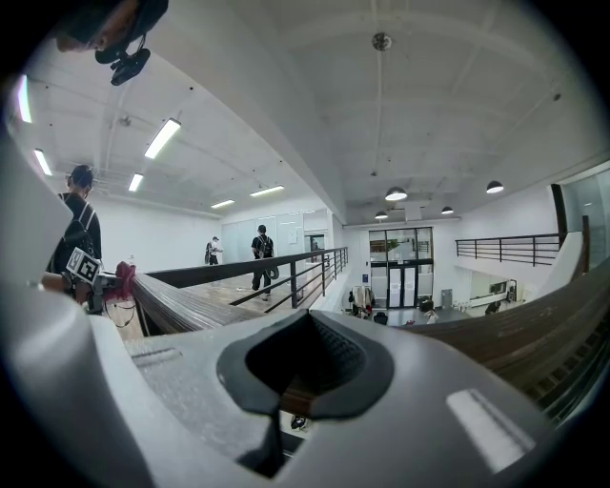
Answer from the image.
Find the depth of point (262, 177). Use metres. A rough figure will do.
~4.6 m.
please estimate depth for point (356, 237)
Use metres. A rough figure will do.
~7.1 m.
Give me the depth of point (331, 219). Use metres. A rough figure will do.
~4.5 m.
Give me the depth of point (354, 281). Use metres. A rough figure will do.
~7.1 m.
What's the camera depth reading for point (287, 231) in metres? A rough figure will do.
~5.0 m.
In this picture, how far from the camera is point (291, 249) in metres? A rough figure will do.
~4.9 m.
